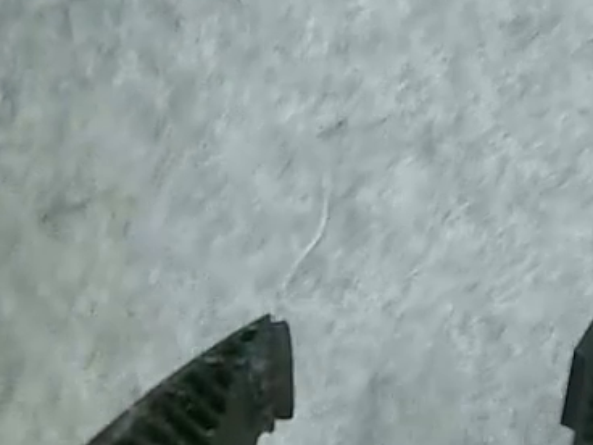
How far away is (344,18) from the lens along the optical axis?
208mm

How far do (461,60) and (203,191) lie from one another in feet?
0.273

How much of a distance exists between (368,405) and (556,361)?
2.34 inches

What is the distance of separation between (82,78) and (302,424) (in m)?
0.112

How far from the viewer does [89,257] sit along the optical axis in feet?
0.646

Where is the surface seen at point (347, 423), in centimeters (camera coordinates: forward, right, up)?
(20.8, 1.5, -5.8)

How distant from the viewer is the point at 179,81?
20.1cm

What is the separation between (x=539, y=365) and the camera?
0.218 m

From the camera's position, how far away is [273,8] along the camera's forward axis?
0.672 feet

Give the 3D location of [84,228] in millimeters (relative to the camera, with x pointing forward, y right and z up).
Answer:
(197, -57, -2)

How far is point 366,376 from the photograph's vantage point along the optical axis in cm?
20.9

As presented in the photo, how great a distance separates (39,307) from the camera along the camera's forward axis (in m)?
0.195

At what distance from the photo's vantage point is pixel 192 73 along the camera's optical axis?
0.201 meters

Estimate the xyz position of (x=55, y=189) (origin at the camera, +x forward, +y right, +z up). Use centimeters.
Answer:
(19.6, -6.4, 0.9)

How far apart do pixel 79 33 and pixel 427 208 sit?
107 mm

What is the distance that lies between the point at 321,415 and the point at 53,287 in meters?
0.082

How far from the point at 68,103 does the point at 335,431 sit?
117 mm

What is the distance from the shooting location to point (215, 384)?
0.352 feet
